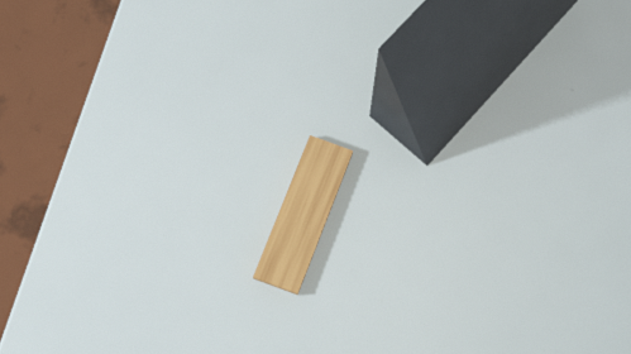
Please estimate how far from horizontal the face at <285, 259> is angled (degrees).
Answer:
Roughly 0°.
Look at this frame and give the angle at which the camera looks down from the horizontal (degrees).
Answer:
Roughly 76°.
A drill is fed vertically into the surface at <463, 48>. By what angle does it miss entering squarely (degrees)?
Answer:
Roughly 69°.
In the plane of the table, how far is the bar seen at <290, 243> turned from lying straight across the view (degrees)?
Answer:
Roughly 69°.
